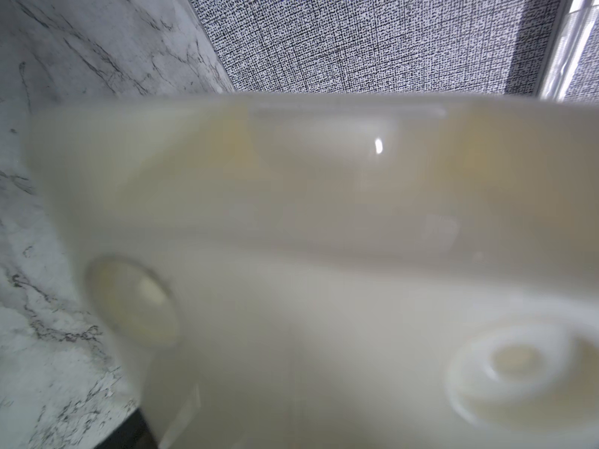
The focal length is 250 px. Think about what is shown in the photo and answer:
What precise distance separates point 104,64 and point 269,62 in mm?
266

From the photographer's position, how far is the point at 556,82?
1.160ft

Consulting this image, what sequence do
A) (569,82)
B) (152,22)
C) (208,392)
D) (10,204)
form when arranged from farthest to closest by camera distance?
(569,82)
(152,22)
(10,204)
(208,392)

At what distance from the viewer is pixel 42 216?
0.205m

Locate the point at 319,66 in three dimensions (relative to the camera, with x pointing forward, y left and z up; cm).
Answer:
(44.0, -3.5, 25.6)

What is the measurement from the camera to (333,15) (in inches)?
15.31

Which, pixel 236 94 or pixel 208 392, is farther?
pixel 236 94

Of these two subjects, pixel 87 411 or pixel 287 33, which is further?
pixel 287 33

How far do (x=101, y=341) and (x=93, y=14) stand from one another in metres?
0.291

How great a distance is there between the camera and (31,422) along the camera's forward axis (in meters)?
0.193

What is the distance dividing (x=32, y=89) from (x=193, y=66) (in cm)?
20.2

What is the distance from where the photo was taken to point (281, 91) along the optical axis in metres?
0.478

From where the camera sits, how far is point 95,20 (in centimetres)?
24.5

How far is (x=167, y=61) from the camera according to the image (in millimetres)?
318

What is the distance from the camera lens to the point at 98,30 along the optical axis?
0.812ft

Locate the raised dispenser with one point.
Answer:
(324, 232)

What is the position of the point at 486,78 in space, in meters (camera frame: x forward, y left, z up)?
(0.405, -0.302, 0.222)

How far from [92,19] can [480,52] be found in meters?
0.498
